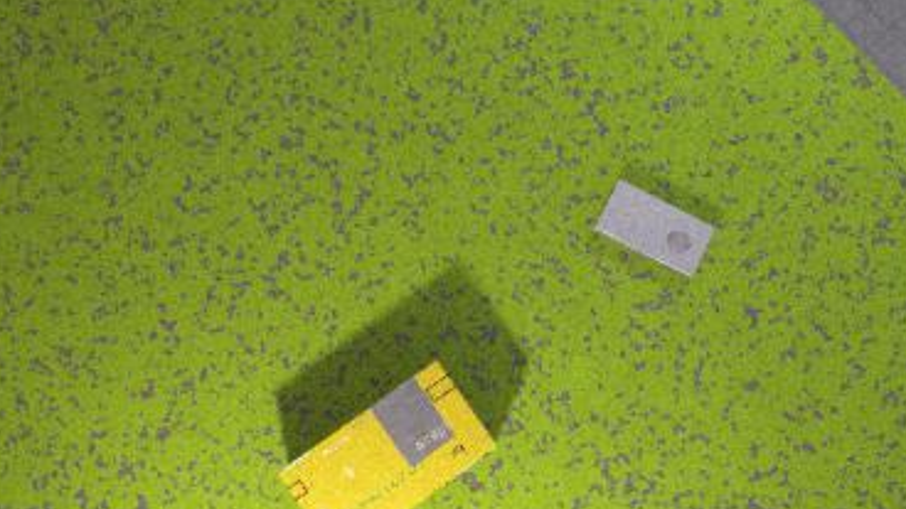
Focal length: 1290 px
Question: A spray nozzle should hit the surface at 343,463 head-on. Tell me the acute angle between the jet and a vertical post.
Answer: approximately 0 deg

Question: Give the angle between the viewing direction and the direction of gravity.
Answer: approximately 8 deg

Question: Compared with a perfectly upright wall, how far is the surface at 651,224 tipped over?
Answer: approximately 90 deg

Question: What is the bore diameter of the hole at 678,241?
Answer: approximately 2 cm

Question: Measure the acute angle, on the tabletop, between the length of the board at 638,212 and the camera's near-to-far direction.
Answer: approximately 63 deg

